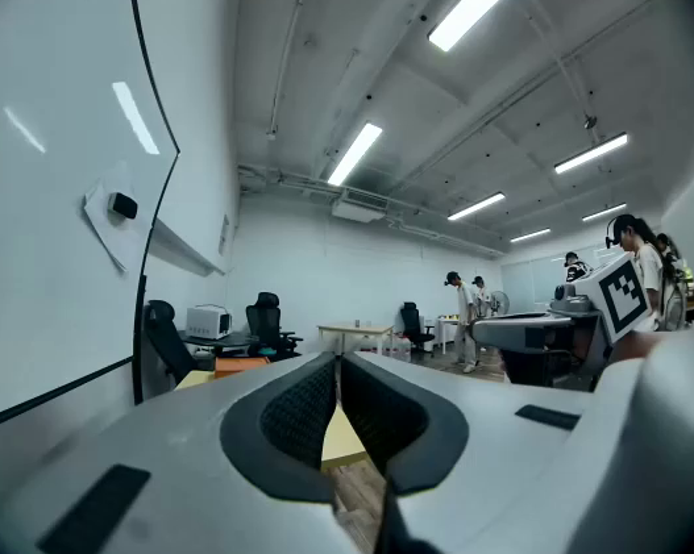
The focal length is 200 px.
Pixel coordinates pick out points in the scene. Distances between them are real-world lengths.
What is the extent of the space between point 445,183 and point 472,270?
10.187 feet

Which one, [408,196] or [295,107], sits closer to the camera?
[295,107]

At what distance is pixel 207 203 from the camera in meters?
1.569

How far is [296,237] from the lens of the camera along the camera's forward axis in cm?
363.5

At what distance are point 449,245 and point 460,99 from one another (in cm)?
415.9

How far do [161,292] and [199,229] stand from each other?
2.120ft

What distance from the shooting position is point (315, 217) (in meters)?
3.832

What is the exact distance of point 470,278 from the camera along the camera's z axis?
218.82 inches

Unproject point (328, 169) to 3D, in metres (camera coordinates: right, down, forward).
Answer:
(-0.301, -1.847, 3.089)

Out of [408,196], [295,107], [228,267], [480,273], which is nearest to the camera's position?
[295,107]

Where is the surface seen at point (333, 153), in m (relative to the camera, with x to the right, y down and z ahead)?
(-0.188, -1.945, 2.767)

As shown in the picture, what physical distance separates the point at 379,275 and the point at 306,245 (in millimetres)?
1687

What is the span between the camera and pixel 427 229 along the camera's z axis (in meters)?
4.307

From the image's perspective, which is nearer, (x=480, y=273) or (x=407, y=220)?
(x=407, y=220)

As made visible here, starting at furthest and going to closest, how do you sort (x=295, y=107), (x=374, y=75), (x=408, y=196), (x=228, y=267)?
(x=408, y=196) > (x=228, y=267) > (x=295, y=107) > (x=374, y=75)

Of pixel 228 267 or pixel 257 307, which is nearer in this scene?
pixel 257 307

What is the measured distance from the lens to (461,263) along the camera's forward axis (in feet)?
17.964

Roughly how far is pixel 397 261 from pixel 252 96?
4.011 m

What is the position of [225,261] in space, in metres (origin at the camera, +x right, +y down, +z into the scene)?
(-1.910, -0.222, 2.814)

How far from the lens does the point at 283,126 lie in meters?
2.092

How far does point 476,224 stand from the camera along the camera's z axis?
212.79 inches

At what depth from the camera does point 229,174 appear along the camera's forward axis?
215.9cm

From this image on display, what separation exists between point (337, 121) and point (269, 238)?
2.301m
